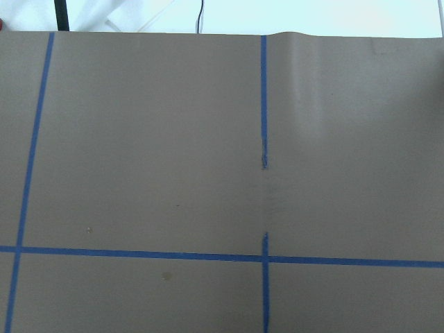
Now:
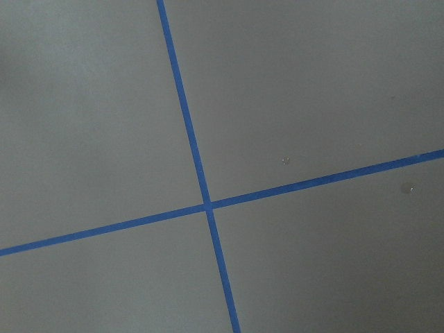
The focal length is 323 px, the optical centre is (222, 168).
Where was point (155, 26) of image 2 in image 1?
[34, 101]
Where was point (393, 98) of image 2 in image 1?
[177, 206]
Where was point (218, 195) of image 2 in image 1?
[29, 243]
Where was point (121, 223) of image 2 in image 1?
out of view
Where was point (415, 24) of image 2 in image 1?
[207, 159]
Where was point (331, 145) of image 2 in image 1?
[125, 228]
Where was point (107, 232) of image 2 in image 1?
out of view
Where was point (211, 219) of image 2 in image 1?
[17, 260]
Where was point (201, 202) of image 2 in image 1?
[14, 245]
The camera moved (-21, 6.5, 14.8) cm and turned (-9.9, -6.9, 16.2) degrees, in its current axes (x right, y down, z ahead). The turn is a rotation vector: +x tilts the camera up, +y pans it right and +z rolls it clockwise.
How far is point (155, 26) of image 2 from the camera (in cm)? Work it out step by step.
Match in image 1: (34, 101)
Lens distortion: small
Without the rotation = (34, 101) rotated by (9.9, 6.9, -16.2) degrees = (59, 97)
Shift in x = 59 − 155 = -96 px
Pixels from centre = 59 − 222 = -163 px
Depth = (focal length × move right − pixels from centre × move ahead) ÷ shift = (323 × (-21) − (-163) × 14.8) ÷ (-96) = (-6783 − (-2412.4)) ÷ (-96) = -4370.6 ÷ (-96) = 45.5 cm
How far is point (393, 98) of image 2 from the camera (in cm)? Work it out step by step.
Match in image 1: (177, 206)
Lens distortion: small
Without the rotation = (177, 206) rotated by (9.9, 6.9, -16.2) degrees = (220, 156)
Shift in x = 220 − 393 = -173 px
Pixels from centre = 220 − 222 = -2 px
Depth = (focal length × move right − pixels from centre × move ahead) ÷ shift = (323 × (-21) − (-2) × 14.8) ÷ (-173) = (-6783 − (-29.6)) ÷ (-173) = -6753.4 ÷ (-173) = 39.0 cm
